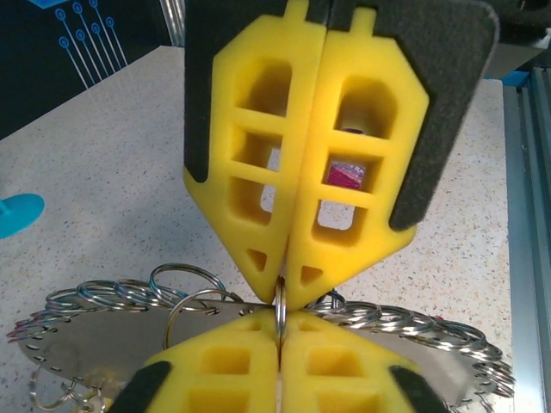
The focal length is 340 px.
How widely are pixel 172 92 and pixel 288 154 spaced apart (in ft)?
1.945

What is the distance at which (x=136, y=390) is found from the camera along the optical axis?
0.187ft

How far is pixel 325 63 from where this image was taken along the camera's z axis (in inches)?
2.29

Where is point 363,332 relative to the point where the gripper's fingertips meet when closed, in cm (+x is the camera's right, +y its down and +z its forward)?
(2.4, 0.3, 0.4)

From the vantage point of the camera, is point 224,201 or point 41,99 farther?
point 41,99

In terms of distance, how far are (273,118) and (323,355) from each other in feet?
0.168

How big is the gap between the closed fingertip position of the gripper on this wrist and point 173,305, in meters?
0.033

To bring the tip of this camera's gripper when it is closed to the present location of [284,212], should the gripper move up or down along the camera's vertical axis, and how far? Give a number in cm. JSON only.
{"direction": "up", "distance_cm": 3.3}

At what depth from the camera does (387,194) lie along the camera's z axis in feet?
0.213

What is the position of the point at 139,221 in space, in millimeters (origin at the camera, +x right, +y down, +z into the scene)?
(-151, 17, 373)

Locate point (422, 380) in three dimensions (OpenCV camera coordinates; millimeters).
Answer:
(27, 32, 60)

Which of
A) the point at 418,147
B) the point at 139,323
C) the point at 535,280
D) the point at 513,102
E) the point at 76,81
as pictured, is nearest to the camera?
the point at 418,147

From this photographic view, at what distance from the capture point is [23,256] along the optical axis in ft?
1.145

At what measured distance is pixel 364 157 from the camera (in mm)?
65

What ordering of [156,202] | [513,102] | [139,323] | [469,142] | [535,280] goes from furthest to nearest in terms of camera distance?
[513,102] > [469,142] > [156,202] > [535,280] > [139,323]

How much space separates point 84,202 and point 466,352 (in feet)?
1.381

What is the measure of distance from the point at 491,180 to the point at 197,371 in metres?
0.412

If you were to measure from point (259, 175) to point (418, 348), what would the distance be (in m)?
0.075

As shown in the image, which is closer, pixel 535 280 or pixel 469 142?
pixel 535 280

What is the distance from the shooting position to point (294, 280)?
3.09 inches

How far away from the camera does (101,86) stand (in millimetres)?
638

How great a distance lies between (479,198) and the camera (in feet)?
1.179

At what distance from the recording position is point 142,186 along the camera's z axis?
0.416 metres

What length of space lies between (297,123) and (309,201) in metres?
0.016

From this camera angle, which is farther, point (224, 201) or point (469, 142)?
point (469, 142)

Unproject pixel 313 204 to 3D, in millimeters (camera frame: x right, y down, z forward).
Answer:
(8, 0, 70)

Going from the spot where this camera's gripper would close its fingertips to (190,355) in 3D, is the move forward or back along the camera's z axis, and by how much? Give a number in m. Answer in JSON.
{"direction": "back", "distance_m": 0.025}
